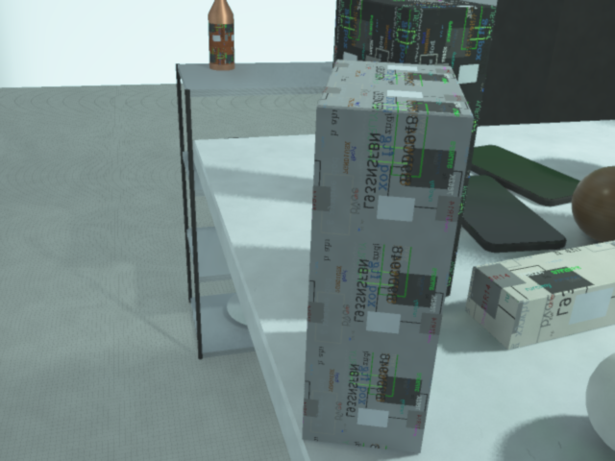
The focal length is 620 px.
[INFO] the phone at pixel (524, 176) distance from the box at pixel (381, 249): 445 millimeters
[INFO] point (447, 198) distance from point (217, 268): 1433 millimeters
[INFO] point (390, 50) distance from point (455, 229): 141 millimeters
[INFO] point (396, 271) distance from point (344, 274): 23 millimeters
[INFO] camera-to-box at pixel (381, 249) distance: 263 millimeters
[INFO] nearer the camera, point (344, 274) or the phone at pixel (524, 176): point (344, 274)
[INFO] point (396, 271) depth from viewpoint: 267 millimeters
